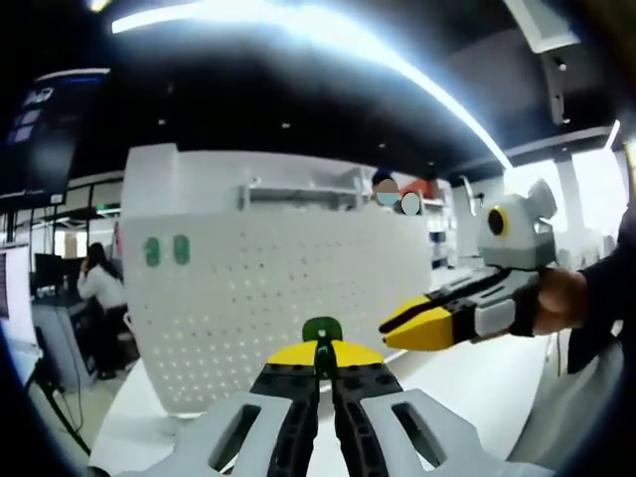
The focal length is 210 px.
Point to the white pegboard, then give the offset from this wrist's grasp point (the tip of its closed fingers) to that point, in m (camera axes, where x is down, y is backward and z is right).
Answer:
(288, 288), offset (0.029, -0.229, -0.054)

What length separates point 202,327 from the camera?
0.910ft

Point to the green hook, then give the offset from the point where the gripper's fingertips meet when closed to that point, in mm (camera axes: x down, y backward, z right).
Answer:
(322, 330), offset (0, 10, 3)

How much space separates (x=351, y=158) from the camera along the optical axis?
3.365 metres

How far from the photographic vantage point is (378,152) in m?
3.283

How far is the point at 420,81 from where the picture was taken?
1.455 meters

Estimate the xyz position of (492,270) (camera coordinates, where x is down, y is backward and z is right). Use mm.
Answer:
(26, -148, 159)

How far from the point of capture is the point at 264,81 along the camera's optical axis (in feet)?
5.444

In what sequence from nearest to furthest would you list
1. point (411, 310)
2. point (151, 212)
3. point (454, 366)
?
point (411, 310), point (454, 366), point (151, 212)

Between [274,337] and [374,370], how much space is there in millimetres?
302

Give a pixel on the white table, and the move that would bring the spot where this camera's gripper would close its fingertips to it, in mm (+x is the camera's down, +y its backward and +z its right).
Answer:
(467, 370), offset (233, -195, 326)

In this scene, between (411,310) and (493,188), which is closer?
(411,310)

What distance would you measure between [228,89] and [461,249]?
5441 mm

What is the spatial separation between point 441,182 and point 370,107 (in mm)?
3306

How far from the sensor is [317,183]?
3.185 meters

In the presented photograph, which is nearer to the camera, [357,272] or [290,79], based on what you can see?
[357,272]

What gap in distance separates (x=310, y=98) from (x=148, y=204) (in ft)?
7.580

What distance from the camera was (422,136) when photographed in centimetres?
290.6

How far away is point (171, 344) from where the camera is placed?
0.247 m

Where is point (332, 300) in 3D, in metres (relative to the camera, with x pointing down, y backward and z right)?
(0.111, -0.393, 0.020)
